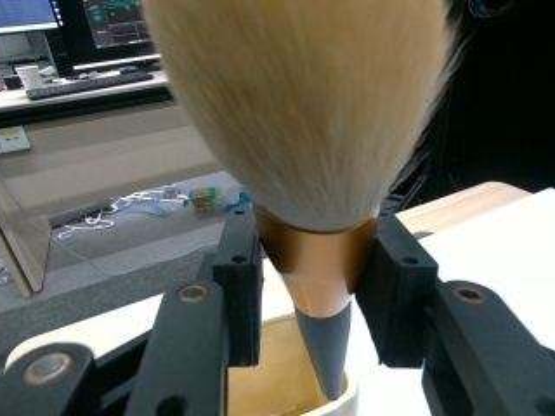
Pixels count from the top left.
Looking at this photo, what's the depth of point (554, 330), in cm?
36.9
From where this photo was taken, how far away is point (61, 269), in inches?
62.0
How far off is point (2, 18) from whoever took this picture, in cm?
310.1
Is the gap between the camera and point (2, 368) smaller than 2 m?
Yes.
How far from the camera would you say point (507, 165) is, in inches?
51.1
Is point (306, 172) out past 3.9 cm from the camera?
Yes.
